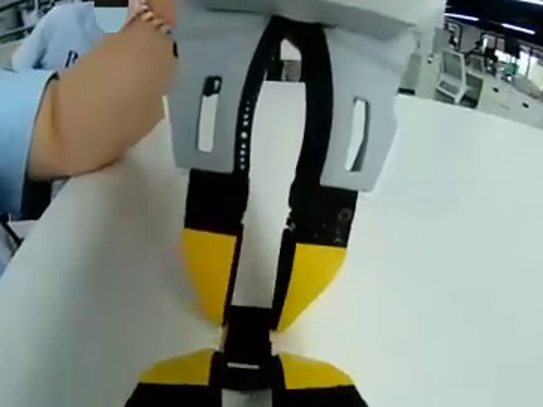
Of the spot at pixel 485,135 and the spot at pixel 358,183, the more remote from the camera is the spot at pixel 485,135.
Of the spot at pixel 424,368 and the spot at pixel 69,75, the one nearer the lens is the spot at pixel 424,368.
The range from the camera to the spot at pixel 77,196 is 23.2 centimetres.
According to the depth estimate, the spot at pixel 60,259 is 17.1 centimetres from the camera.
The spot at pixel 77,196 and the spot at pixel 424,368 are 27.8 centimetres apart.
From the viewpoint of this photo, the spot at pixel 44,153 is 22.0 centimetres away.
